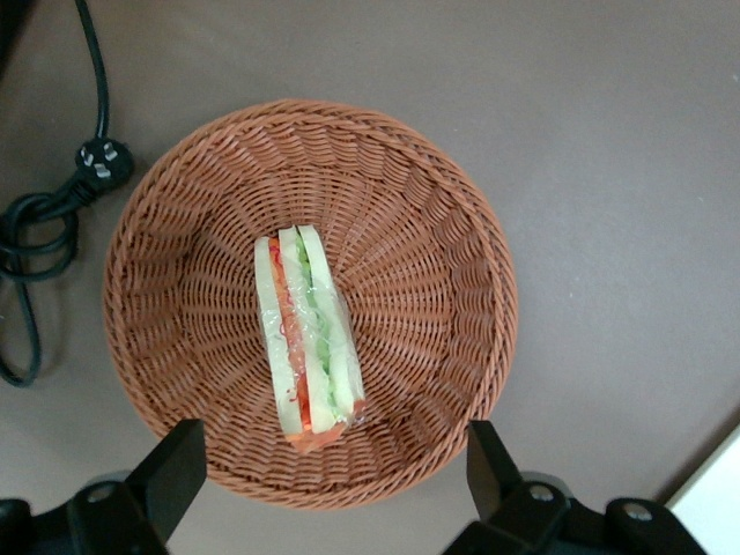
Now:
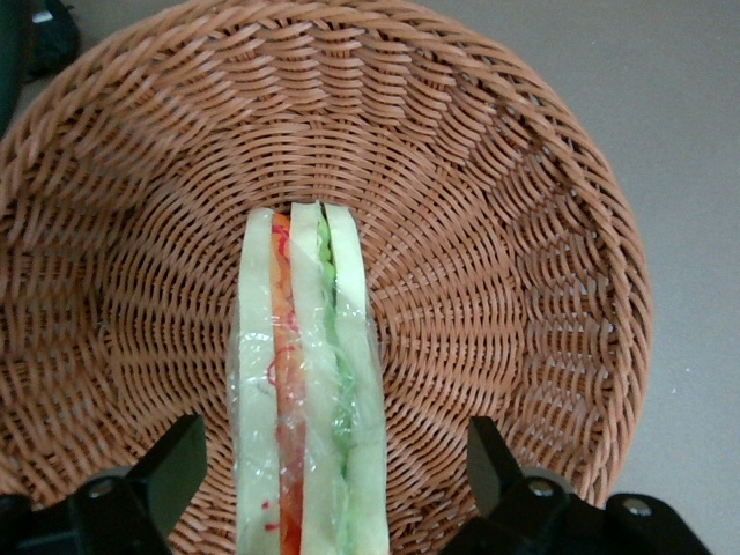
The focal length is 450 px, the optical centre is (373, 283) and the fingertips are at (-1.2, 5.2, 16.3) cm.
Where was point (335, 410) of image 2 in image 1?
[317, 341]
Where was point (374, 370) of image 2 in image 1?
[338, 316]
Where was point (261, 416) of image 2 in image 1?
[280, 352]
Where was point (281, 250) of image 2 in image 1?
[276, 260]
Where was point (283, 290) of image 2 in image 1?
[281, 283]
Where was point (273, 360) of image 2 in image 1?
[281, 322]
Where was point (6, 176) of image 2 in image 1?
[129, 227]
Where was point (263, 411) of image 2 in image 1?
[280, 347]
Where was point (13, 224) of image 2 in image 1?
[133, 249]
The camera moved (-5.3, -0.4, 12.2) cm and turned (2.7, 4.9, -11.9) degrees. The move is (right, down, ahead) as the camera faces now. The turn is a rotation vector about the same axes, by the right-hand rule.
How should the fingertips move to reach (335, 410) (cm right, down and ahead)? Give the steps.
Match in image 1: (317, 341)
Lens distortion: small
With the camera's turn undone = (317, 341) rotated by (-2.7, -4.9, 11.9) degrees = (264, 346)
Disparity in x = 264 − 335 = -71 px
Pixels from centre = 264 − 373 = -109 px
Depth = (focal length × move right − pixels from centre × move ahead) ÷ disparity = (450 × (-5.3) − (-109) × 12.2) ÷ (-71) = (-2385 − (-1329.8)) ÷ (-71) = -1055.2 ÷ (-71) = 14.9 cm
Right of the camera = (x − centre x) × depth ÷ focal length = (335 − 373) × 14.9 ÷ 450 = -1.3 cm
Down from the camera = (y − centre y) × depth ÷ focal length = (410 − 283) × 14.9 ÷ 450 = 4.2 cm
Offset = (right, down, depth) − fingertips = (-1.3, 4.2, 14.9) − (-1.2, 5.2, 16.3) = (-0.1, -1.0, -1.4) cm
Would closing now pinch that exact spot? maybe
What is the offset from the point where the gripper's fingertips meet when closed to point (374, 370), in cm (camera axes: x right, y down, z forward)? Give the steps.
Match in image 1: (338, 316)
Lens distortion: small
With the camera's turn undone = (338, 316) rotated by (-2.7, -4.9, 11.9) degrees = (291, 326)
Disparity in x = 291 − 374 = -83 px
Pixels from centre = 291 − 373 = -82 px
Depth = (focal length × move right − pixels from centre × move ahead) ÷ disparity = (450 × (-5.3) − (-82) × 12.2) ÷ (-83) = (-2385 − (-1000.4)) ÷ (-83) = -1384.6 ÷ (-83) = 16.7 cm
Right of the camera = (x − centre x) × depth ÷ focal length = (374 − 373) × 16.7 ÷ 450 = 0.0 cm
Down from the camera = (y − centre y) × depth ÷ focal length = (370 − 283) × 16.7 ÷ 450 = 3.2 cm
Offset = (right, down, depth) − fingertips = (0.0, 3.2, 16.7) − (-1.2, 5.2, 16.3) = (1.2, -2.0, 0.4) cm
Would closing now pinch that exact spot? no
